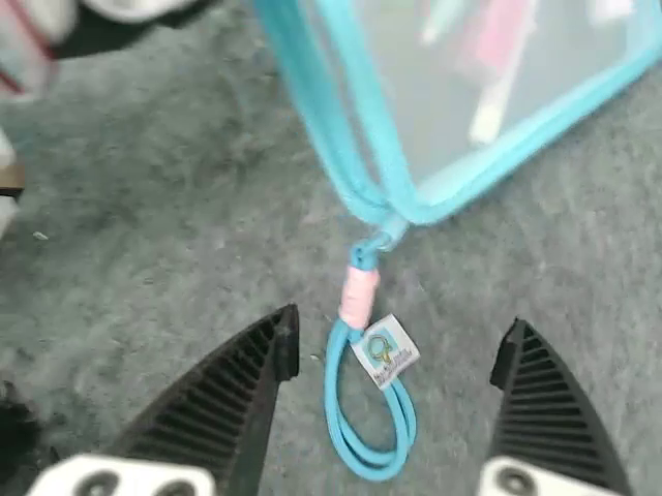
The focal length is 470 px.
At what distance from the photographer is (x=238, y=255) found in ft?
0.759

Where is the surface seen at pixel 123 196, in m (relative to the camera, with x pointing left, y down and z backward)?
(0.103, -0.025, -0.223)

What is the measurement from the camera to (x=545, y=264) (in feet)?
0.837

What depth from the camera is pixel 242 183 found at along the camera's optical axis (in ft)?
0.757

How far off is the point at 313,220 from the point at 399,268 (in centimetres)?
5.1

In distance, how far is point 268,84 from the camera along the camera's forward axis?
0.759ft

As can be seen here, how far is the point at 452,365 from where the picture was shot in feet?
0.816

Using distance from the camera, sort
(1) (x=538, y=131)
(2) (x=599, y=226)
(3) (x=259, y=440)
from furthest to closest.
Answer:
(2) (x=599, y=226), (1) (x=538, y=131), (3) (x=259, y=440)

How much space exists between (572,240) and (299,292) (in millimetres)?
152

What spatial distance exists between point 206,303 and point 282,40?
12.6 centimetres

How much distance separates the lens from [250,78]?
230 millimetres

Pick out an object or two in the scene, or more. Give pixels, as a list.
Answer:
- pouch (486, 93)

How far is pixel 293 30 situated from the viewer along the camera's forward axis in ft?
0.582

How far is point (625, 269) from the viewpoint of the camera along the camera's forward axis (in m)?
0.262

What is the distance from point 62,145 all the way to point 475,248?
21.0 centimetres

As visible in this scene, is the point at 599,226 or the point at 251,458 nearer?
the point at 251,458

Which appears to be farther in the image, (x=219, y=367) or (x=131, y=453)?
(x=219, y=367)

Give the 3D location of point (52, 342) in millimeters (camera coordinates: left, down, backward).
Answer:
(136, 44, -221)
